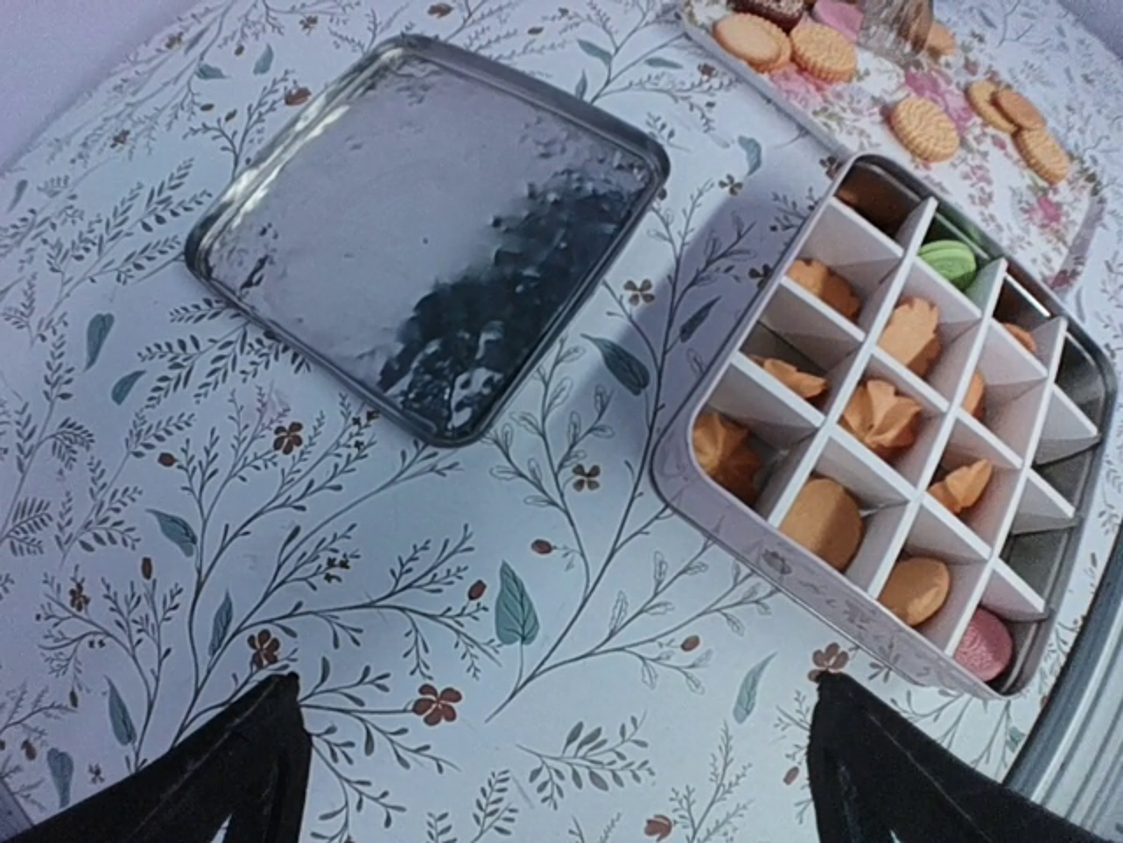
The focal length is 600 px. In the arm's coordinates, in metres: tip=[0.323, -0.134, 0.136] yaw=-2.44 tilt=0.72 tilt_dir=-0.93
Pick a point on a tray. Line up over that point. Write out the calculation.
Tray: at (1050, 399)
Going straight down, the gripper lands at: (542, 638)
Error right in the picture: about 0.230 m
Error up in the picture: about 0.088 m
Picture right, in the arm's axes = (cos(yaw), sin(yaw)) = (cos(-2.44), sin(-2.44)) = (-0.764, -0.645)
Picture up, in the arm's axes = (-sin(yaw), cos(yaw)) = (0.645, -0.764)
Move = error right * picture right + error up * picture up = 0.230 * (-0.764, -0.645) + 0.088 * (0.645, -0.764) = (-0.119, -0.216) m
New position = tip + move = (0.323, -0.134) + (-0.119, -0.216) = (0.204, -0.350) m
Distance to move = sqrt((-0.119)^2 + (-0.216)^2) = 0.247 m
Already lined up (within 0.02 m)? 0.247 >= 0.02, so no
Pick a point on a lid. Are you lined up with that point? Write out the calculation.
Lid: at (423, 229)
Going straight down, the gripper lands at: (542, 638)
Error right in the picture: about -0.057 m
Error up in the picture: about 0.178 m
Picture right, in the arm's axes = (cos(yaw), sin(yaw)) = (cos(-2.44), sin(-2.44)) = (-0.764, -0.645)
Picture up, in the arm's axes = (-sin(yaw), cos(yaw)) = (0.645, -0.764)
Move = error right * picture right + error up * picture up = -0.057 * (-0.764, -0.645) + 0.178 * (0.645, -0.764) = (0.158, -0.099) m
New position = tip + move = (0.323, -0.134) + (0.158, -0.099) = (0.481, -0.233) m
Distance to move = sqrt(0.158^2 + (-0.099)^2) = 0.186 m
Lined up (within 0.02 m)? 0.186 >= 0.02, so no
